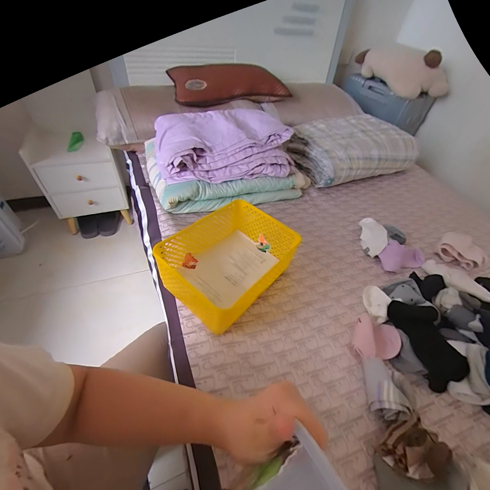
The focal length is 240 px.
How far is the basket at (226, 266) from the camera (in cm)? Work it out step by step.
Edge pixels: (263, 211), (177, 299)
Actual span ≈ 28.9 cm
Span in the image = √((263 − 177)² + (299 − 211)²) = 123 px
Distance from the camera = focal length × actual span / span in the image = 240 × 28.9 / 123 = 56.4 cm
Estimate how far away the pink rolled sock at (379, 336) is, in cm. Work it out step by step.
Edge pixels: (351, 340), (401, 340)
Actual span ≈ 10.4 cm
Span in the image = 401 − 351 = 50 px
Distance from the camera = focal length × actual span / span in the image = 240 × 10.4 / 50 = 49.9 cm
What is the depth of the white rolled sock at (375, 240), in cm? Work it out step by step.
Edge pixels: (372, 218), (372, 257)
Actual span ≈ 11.8 cm
Span in the image = 257 − 218 = 39 px
Distance from the camera = focal length × actual span / span in the image = 240 × 11.8 / 39 = 72.6 cm
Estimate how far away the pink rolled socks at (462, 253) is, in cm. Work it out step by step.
Edge pixels: (439, 241), (487, 259)
Actual span ≈ 15.0 cm
Span in the image = √((487 − 439)² + (259 − 241)²) = 51 px
Distance from the camera = focal length × actual span / span in the image = 240 × 15.0 / 51 = 70.6 cm
